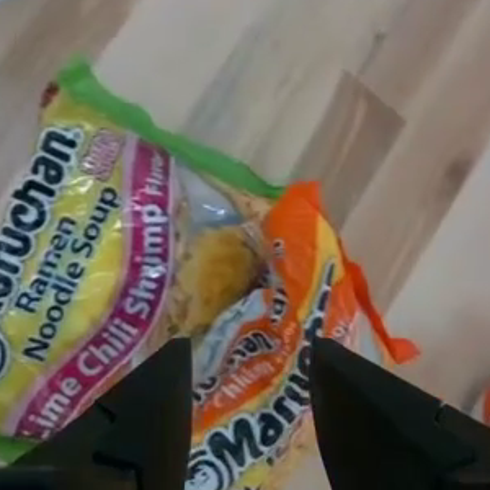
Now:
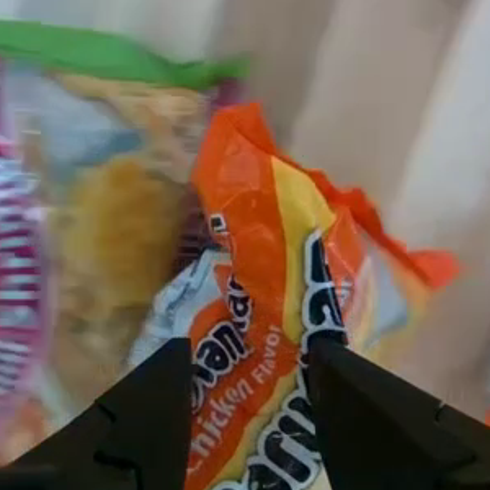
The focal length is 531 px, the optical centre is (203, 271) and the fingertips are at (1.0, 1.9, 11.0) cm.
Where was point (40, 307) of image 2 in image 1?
[153, 306]
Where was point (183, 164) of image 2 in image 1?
[262, 242]
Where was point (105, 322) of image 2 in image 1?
[188, 330]
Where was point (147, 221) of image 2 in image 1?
[233, 271]
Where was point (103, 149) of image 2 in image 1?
[220, 220]
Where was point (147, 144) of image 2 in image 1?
[246, 225]
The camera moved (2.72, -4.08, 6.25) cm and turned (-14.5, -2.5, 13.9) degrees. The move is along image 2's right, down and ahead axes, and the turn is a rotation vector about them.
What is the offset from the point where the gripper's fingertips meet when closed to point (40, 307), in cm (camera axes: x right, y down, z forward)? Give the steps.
Match in image 1: (153, 306)
Lens distortion: small
Corrected for the turn = (153, 306) rotated by (14.5, 2.5, -13.9) degrees = (169, 180)
Disparity in x = 169 - 40 = 129 px
Pixels from centre = 169 - 203 = -34 px
Depth = (focal length * move right - pixels from centre * move ahead) / disparity = (531 * 2.72 - (-34) * 6.25) / 129 = (1444.32 - (-212.5)) / 129 = 1656.82 / 129 = 12.8 cm
Right of the camera = (x - centre x) * depth / focal length = (40 - 203) * 12.8 / 531 = -3.9 cm
Down from the camera = (y - centre y) * depth / focal length = (307 - 271) * 12.8 / 531 = 0.9 cm
From the fingertips = (right, down, depth) - fingertips = (-3.9, 0.9, 12.8) - (1.0, 1.9, 11.0) = (-4.9, -1.0, 1.8) cm
Between the fingers? no
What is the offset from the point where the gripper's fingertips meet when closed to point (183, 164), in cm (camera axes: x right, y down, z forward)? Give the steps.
Match in image 1: (262, 242)
Lens distortion: small
Corrected for the turn = (262, 242) rotated by (14.5, 2.5, -13.9) degrees = (263, 86)
Disparity in x = 263 - 183 = 80 px
Pixels from centre = 263 - 203 = 60 px
Depth = (focal length * move right - pixels from centre * move ahead) / disparity = (531 * 2.72 - 60 * 6.25) / 80 = (1444.32 - 375) / 80 = 1069.32 / 80 = 13.4 cm
Right of the camera = (x - centre x) * depth / focal length = (183 - 203) * 13.4 / 531 = -0.5 cm
Down from the camera = (y - centre y) * depth / focal length = (164 - 271) * 13.4 / 531 = -2.7 cm
From the fingertips = (right, down, depth) - fingertips = (-0.5, -2.7, 13.4) - (1.0, 1.9, 11.0) = (-1.5, -4.6, 2.4) cm
Between the fingers? no
